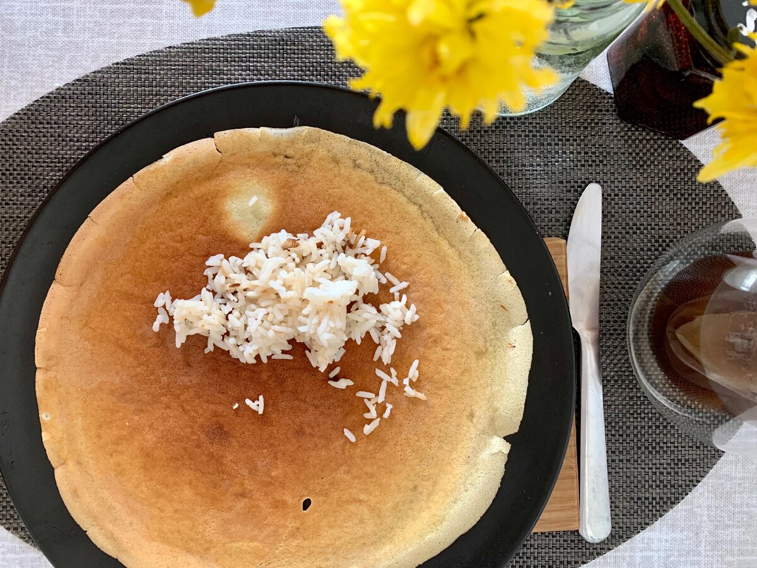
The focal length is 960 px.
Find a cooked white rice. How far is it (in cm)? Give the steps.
Pixel: (299, 306)
Opposite edges: (161, 292), (416, 319)
Span in pixels = √((416 − 161)² + (319 − 292)²) = 256 px
Physical span ≈ 14.0 cm
Depth = focal length × physical span ÷ span in pixels = 960 × 14.0 ÷ 256 = 52.5 cm
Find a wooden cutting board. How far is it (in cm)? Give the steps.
Pixel: (568, 476)
Opposite edges: (561, 239), (563, 530)
Span in pixels = √((563 − 561)² + (530 − 239)²) = 291 px
Physical span ≈ 17.1 cm
Depth = focal length × physical span ÷ span in pixels = 960 × 17.1 ÷ 291 = 56.4 cm
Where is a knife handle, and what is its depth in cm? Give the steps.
Pixel: (593, 446)
Opposite edges: (588, 331), (595, 541)
Span in pixels = √((595 − 588)² + (541 − 331)²) = 210 px
Physical span ≈ 12.3 cm
Depth = focal length × physical span ÷ span in pixels = 960 × 12.3 ÷ 210 = 56.2 cm
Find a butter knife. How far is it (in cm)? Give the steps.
Pixel: (589, 359)
Opposite edges: (586, 189), (595, 541)
Span in pixels = √((595 − 586)² + (541 − 189)²) = 352 px
Physical span ≈ 20.7 cm
Depth = focal length × physical span ÷ span in pixels = 960 × 20.7 ÷ 352 = 56.5 cm
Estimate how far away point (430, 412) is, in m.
0.546
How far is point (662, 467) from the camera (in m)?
0.576
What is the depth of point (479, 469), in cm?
54.7
